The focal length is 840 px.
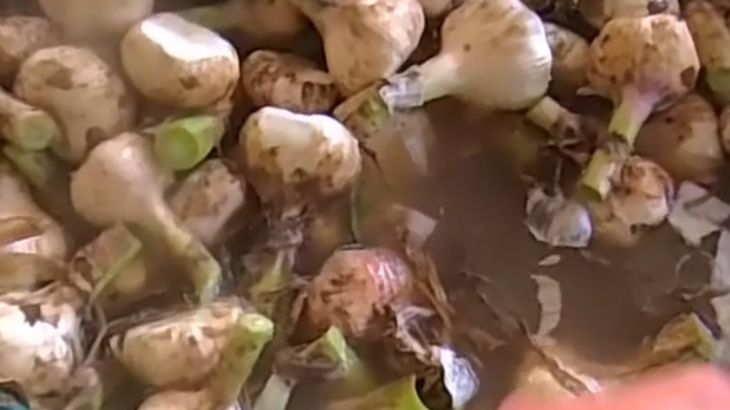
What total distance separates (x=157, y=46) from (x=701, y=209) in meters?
0.279

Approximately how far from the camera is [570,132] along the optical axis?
1.395 feet

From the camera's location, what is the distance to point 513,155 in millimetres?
434

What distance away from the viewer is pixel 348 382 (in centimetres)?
39.2

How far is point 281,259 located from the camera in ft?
1.338

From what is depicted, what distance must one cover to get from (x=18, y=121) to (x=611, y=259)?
0.288 m

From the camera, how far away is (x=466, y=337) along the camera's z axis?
0.402 m

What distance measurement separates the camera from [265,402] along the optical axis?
15.22 inches

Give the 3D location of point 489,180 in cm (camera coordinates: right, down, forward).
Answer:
(6.4, -1.2, 42.9)

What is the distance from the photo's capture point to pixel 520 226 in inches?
16.40

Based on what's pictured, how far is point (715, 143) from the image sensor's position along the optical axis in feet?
1.424

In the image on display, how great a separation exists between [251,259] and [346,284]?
0.162ft

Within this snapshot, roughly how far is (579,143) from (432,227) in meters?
0.087

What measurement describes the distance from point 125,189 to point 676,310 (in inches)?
10.46

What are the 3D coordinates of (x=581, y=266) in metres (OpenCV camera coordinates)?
(0.107, 0.030, 0.414)

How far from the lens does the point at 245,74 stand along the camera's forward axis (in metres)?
0.439

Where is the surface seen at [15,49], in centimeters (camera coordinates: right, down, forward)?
(-16.7, -7.5, 40.5)

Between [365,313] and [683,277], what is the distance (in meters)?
0.156
